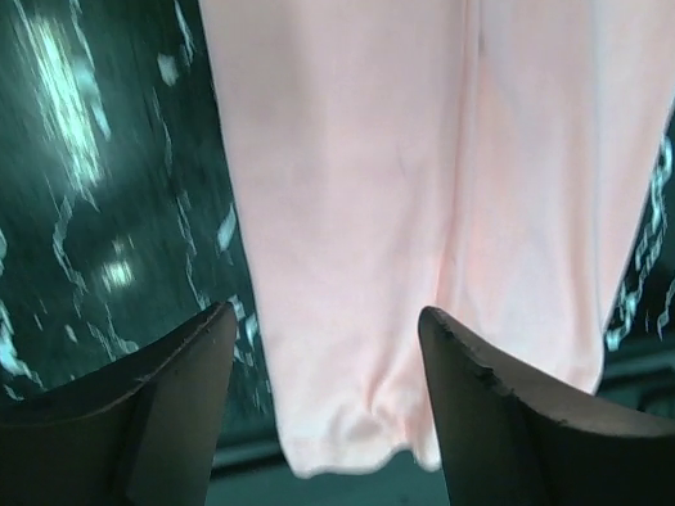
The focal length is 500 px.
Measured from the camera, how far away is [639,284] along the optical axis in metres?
0.313

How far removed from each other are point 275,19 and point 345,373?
0.182 meters

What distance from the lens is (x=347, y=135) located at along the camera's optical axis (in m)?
0.220

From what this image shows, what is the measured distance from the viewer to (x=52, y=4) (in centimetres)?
17.4

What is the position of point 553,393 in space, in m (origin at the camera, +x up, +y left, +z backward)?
(-0.023, -0.036, -0.083)

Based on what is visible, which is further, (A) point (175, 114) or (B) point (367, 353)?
(B) point (367, 353)

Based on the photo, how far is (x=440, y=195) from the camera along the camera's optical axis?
24.0 centimetres

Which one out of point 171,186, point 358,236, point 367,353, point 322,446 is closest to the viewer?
point 171,186

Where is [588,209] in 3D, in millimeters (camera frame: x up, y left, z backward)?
(23, -136, -271)

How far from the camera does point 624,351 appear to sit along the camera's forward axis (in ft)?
1.118

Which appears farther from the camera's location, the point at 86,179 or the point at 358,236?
the point at 358,236

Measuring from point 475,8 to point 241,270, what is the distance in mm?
155

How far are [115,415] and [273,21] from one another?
0.165 meters

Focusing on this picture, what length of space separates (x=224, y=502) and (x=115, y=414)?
287mm

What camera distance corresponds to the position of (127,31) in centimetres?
18.3

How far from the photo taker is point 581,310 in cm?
29.5

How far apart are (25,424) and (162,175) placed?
0.175 meters

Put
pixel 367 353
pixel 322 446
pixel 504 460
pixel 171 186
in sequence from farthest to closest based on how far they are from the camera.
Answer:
1. pixel 322 446
2. pixel 367 353
3. pixel 171 186
4. pixel 504 460

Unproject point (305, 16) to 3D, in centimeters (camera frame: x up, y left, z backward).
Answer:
(9.2, 1.2, -19.3)

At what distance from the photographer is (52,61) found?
0.182 m

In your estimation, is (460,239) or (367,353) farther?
(367,353)

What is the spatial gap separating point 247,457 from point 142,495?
24.4 centimetres

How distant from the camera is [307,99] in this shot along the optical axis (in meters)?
0.210
